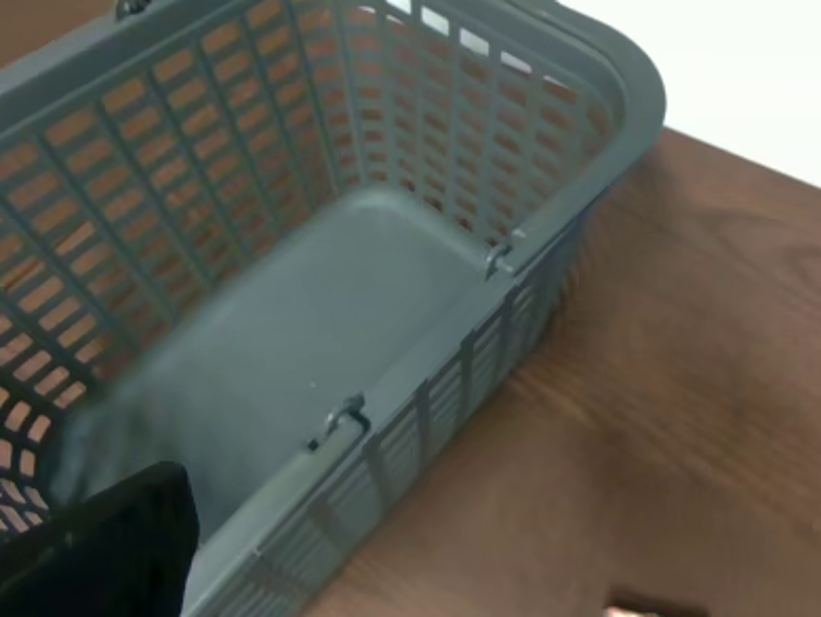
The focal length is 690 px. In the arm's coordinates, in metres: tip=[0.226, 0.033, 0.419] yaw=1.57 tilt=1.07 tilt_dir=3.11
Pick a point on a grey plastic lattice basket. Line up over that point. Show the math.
Grey plastic lattice basket: pixel (531, 93)
Where the gripper would land: below the image
Error right in the image ≈ 0.023 m
Error up in the image ≈ 0.321 m
Image right, in the arm's axes = (cos(yaw), sin(yaw)) = (cos(1.57), sin(1.57)) = (0.001, 1.000)
Image up, in the arm's axes = (-sin(yaw), cos(yaw)) = (-1.000, 0.001)
Move = error right · image right + error up · image up = 0.023 · (0.001, 1.000) + 0.321 · (-1.000, 0.001) = (-0.321, 0.023) m
Goal = tip + move = (0.226, 0.033) + (-0.321, 0.023) = (-0.095, 0.056) m
Length of the move = √((-0.321)² + 0.023²) = 0.322 m
Lined up already (within 0.02 m)? 0.322 ≥ 0.02, so no
